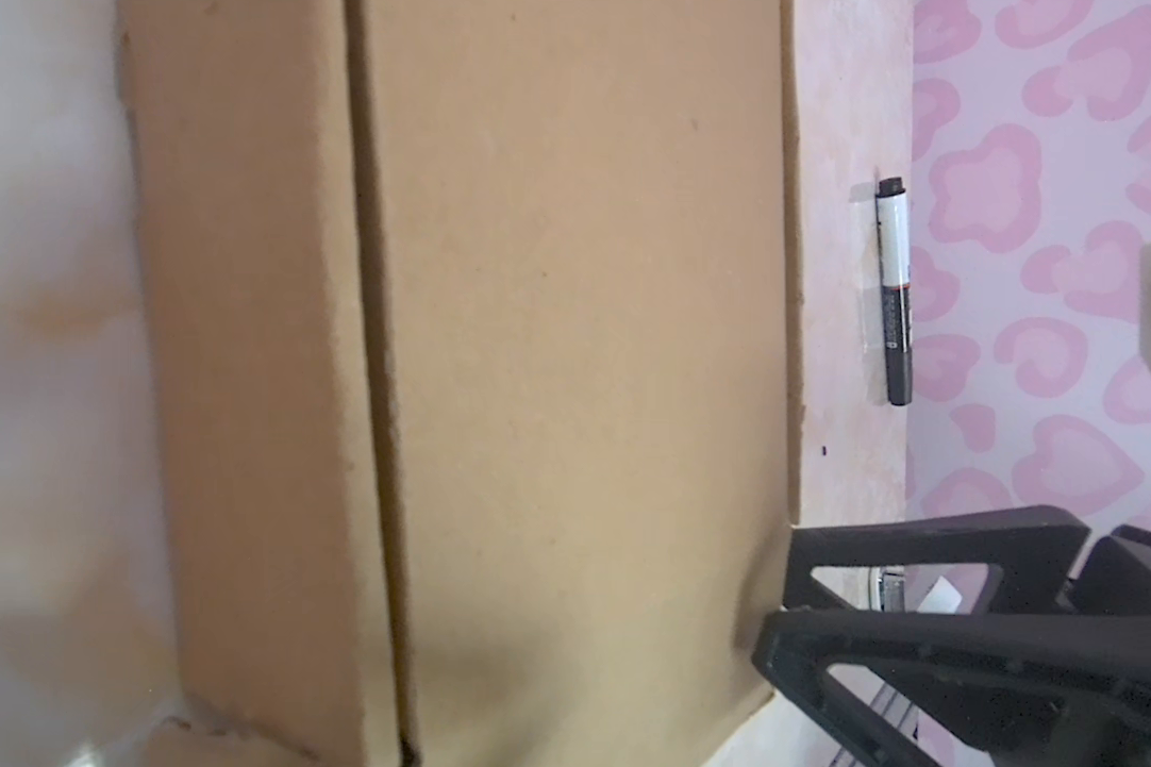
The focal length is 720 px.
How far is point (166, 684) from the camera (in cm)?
11.8
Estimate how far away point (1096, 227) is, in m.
0.53
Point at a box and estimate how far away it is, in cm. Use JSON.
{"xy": [453, 6], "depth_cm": 8.8}
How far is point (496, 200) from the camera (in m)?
0.10
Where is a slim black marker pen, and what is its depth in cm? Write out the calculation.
Location: (893, 215)
Edges: (890, 178), (902, 404)
Size in the image = √((902 - 890)² + (404 - 178)²) = 226 px
Physical size ≈ 14.5 cm
Distance from the camera = focal length × physical size / size in the image = 720 × 14.5 / 226 = 46.2 cm
